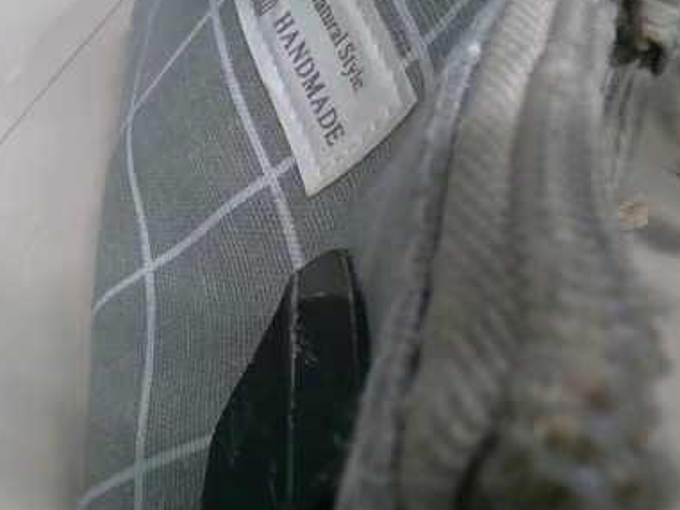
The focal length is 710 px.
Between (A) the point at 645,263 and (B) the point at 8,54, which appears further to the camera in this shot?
(B) the point at 8,54

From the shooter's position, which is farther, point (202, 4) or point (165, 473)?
point (202, 4)

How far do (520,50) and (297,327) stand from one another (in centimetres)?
3.7

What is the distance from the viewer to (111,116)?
0.645ft

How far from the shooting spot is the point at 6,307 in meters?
0.17

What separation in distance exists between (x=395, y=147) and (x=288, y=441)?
51 mm

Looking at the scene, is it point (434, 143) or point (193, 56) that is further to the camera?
point (193, 56)

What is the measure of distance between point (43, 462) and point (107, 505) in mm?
23

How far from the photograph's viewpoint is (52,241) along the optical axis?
0.570ft

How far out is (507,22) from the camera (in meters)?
0.08

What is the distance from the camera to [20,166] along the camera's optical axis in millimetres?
196

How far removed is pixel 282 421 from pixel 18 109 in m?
0.18

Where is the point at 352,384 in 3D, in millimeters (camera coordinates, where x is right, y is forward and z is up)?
(1, 68, -12)

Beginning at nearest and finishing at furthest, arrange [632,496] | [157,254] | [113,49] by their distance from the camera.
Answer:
[632,496] < [157,254] < [113,49]

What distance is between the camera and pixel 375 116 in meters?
0.11

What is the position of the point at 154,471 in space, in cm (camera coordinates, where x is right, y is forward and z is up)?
(-3.2, 12.0, -3.7)

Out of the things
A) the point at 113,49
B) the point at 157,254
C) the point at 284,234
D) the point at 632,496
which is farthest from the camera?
the point at 113,49

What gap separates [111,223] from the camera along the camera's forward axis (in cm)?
16.2

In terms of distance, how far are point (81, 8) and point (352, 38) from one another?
6.39 inches

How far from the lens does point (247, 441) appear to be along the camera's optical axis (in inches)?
2.65

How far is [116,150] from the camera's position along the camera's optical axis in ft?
0.58

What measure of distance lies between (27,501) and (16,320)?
4.5cm

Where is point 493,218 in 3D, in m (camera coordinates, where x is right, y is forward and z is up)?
(0.014, 0.065, 0.003)
